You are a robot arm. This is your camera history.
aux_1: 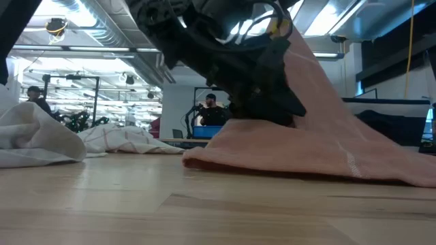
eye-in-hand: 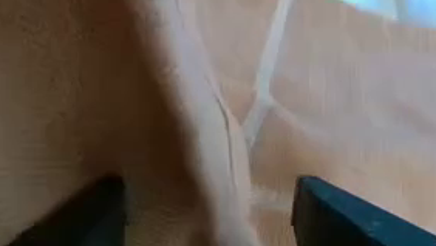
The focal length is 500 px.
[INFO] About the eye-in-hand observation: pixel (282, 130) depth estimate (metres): 0.21
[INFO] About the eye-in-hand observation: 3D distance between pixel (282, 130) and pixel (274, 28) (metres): 0.06
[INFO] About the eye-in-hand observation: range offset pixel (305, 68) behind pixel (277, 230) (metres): 0.05
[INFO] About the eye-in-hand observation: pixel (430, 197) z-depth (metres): 0.22
